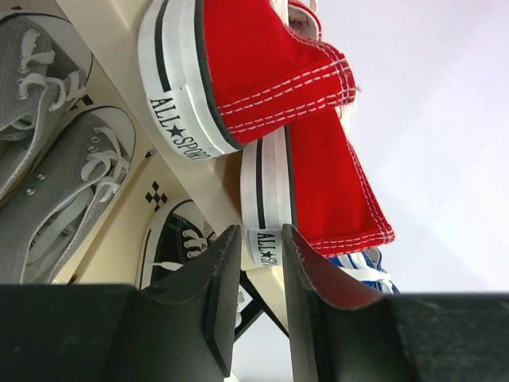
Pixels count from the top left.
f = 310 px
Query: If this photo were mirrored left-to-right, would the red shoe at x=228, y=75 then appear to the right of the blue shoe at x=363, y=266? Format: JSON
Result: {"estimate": "yes"}
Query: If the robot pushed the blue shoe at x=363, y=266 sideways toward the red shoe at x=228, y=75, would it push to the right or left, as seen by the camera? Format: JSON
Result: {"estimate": "left"}
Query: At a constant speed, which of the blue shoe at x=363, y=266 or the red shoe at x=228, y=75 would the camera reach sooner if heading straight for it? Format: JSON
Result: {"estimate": "the red shoe"}
